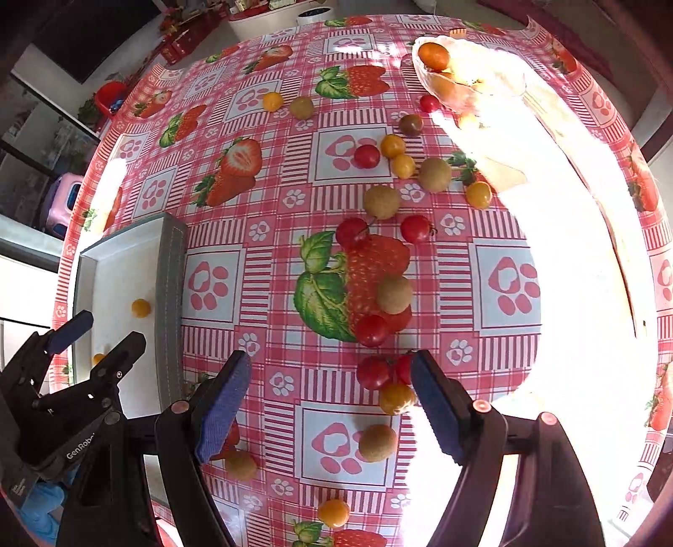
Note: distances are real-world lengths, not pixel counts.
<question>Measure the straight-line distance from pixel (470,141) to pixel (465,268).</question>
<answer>5.0 inches.</answer>
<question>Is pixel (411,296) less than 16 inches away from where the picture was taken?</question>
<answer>Yes.</answer>
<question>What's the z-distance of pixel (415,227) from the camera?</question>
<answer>6.6 inches.</answer>
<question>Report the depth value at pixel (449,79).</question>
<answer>5.9 inches.</answer>
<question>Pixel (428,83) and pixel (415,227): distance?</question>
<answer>6.2 inches.</answer>
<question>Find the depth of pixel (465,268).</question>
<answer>6.7 inches.</answer>
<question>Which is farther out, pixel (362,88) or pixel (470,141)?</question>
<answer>Pixel (362,88).</answer>
